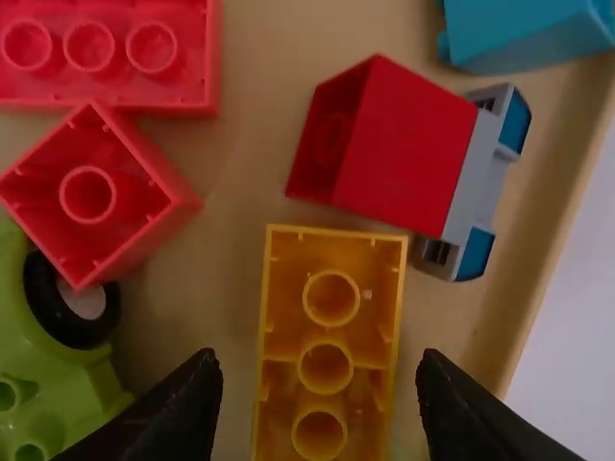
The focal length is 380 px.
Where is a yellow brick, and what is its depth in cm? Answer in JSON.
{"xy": [332, 331], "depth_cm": 8.9}
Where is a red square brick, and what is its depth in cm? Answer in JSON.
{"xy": [92, 197], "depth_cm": 9.2}
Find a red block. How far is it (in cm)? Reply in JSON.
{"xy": [404, 155], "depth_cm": 8.1}
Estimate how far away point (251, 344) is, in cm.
10.9
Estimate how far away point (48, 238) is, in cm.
8.6
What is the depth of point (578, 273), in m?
0.108
